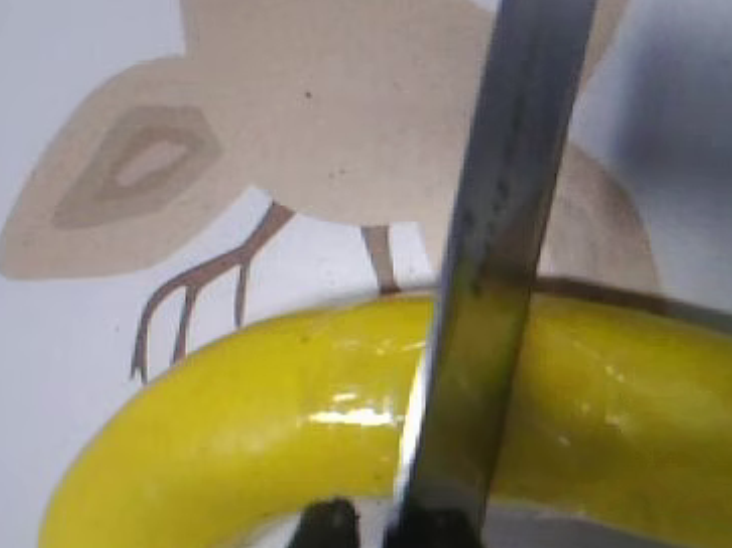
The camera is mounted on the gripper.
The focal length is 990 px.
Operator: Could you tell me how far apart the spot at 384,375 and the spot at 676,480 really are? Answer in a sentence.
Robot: I get 0.047 m.
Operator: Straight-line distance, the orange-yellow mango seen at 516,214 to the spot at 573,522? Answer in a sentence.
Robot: I don't see the orange-yellow mango anywhere in the frame.
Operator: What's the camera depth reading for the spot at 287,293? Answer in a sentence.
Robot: I'd estimate 0.197 m.
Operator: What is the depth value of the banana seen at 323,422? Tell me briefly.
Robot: 0.162 m or so.
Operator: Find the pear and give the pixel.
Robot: I don't see any pear in this image.
